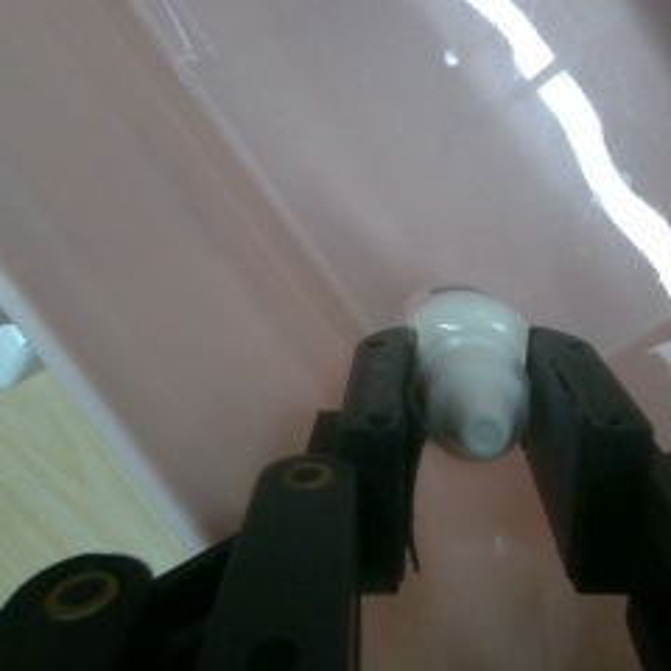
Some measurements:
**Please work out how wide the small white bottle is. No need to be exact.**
18 mm

